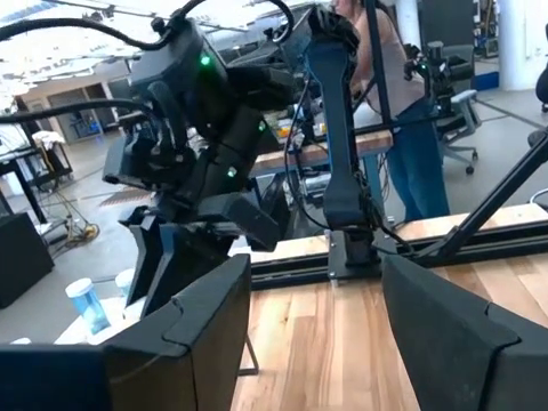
| camera-nearest of the spot at pixel column 79, row 248 and the spot at pixel column 223, row 198 | spot at pixel column 223, row 198 |
| measured depth of the spot at pixel column 15, row 296 (feet) | 9.2 |
| estimated depth of the spot at pixel column 64, row 238 (feet) | 12.6 |
| the spot at pixel column 53, row 196 depth from viewpoint (feet) | 15.5 |
| estimated 3D distance, the spot at pixel column 53, row 196 to the spot at pixel column 64, row 238 (feet) | 3.8 |
